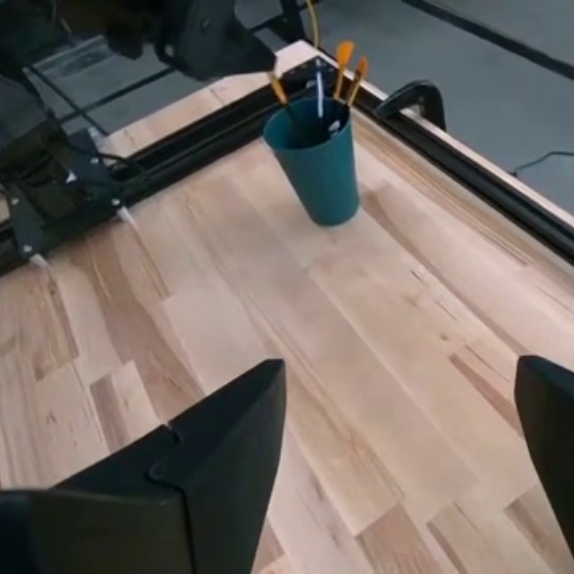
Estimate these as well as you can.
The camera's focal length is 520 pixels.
Relative to the gripper, the dark cup at 313,153 is on the left.
Along the gripper's pointing direction, the dark cup at 313,153 lies ahead of the fingertips by 0.37 m.
